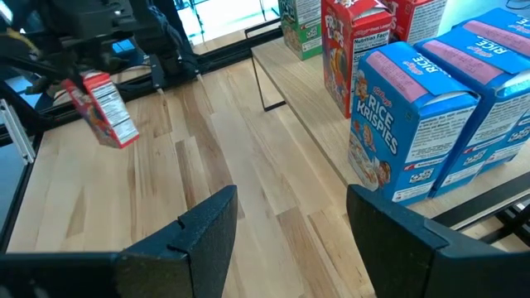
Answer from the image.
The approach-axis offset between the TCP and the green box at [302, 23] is 0.324 metres.
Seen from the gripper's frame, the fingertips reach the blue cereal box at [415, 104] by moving 0.073 metres to the right, 0.025 metres up and 0.058 metres forward.
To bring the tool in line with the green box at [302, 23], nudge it right.
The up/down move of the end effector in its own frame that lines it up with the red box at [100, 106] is 0.028 metres down.
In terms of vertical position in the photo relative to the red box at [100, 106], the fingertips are further down.
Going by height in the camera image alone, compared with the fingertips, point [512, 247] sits lower.
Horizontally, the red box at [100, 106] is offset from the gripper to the left.
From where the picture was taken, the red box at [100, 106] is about 0.416 metres away.
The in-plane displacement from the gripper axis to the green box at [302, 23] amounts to 0.035 metres to the right and 0.089 metres up.
